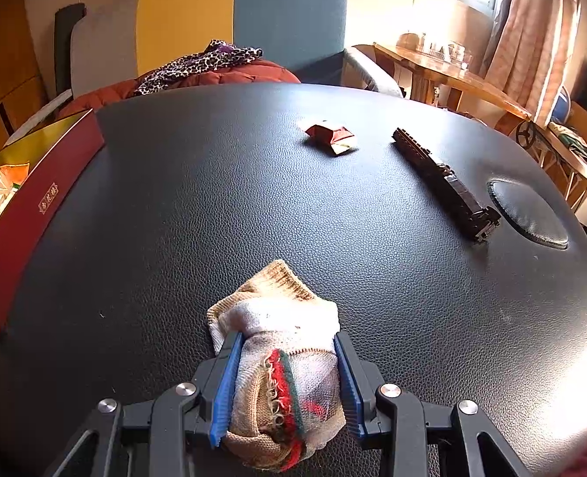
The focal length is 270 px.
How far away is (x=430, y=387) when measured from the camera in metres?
0.116

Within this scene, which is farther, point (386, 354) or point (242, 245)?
point (242, 245)

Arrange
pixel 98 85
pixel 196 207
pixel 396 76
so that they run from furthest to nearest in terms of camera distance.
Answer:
pixel 396 76, pixel 98 85, pixel 196 207

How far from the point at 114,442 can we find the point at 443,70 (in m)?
1.047

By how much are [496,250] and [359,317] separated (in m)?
0.154

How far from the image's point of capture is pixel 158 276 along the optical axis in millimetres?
154

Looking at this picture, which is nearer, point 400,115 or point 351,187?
point 351,187

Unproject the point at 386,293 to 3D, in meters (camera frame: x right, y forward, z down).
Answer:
(0.057, 0.155, 0.033)

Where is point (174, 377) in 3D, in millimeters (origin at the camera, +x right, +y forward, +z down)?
(-61, 115, 70)

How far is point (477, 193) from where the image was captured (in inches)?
9.78

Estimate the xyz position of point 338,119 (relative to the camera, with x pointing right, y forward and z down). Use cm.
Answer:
(5.7, 31.2, -15.0)

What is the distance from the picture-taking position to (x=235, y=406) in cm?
8.2

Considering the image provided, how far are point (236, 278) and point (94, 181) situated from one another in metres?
0.207

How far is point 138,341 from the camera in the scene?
4.95 inches

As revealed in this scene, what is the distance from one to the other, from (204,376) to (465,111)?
1.571m

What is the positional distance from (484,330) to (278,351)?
0.143 m

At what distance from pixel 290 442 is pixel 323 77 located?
99.3cm

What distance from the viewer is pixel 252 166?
23.4cm

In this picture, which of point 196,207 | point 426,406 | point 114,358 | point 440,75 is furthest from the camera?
point 440,75

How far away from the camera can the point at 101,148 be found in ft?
0.882

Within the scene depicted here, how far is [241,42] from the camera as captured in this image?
2.403 ft

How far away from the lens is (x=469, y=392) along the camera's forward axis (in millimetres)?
112

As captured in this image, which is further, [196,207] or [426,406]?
[196,207]
